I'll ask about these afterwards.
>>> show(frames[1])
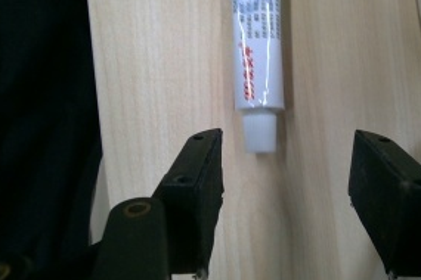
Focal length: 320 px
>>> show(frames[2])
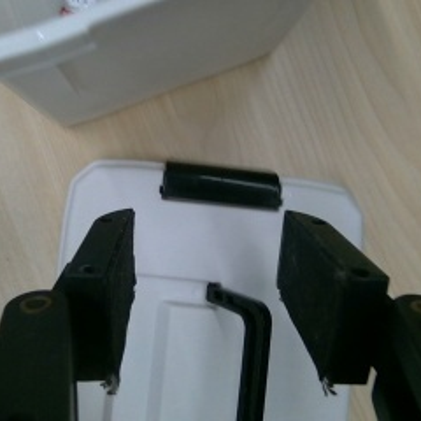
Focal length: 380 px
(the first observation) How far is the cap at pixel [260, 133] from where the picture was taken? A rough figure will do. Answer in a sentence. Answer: I'd estimate 13 centimeters.
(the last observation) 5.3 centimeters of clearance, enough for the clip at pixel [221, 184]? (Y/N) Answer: Y
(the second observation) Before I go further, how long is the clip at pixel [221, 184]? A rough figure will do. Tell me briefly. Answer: Around 7 centimeters long.
